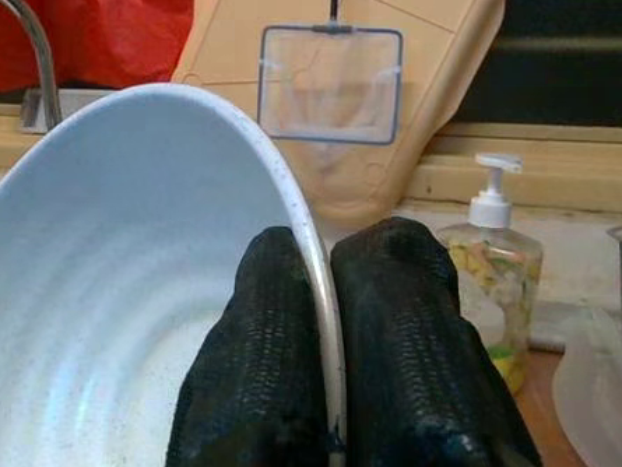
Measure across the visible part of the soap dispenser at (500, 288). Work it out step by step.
Real span ≈ 14.9 cm
Endpoints: (478, 194), (523, 381)
Span in pixels = √((523 - 478)² + (381 - 194)²) = 192 px
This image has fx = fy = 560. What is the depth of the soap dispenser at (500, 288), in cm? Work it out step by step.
Depth = focal length · real span / span in pixels = 560 · 14.9 / 192 = 43.5 cm
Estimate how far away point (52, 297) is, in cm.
18.8
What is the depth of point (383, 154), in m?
0.534
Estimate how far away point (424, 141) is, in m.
0.537
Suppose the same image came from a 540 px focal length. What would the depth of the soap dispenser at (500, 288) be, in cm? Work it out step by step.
Depth = focal length · real span / span in pixels = 540 · 14.9 / 192 = 41.9 cm
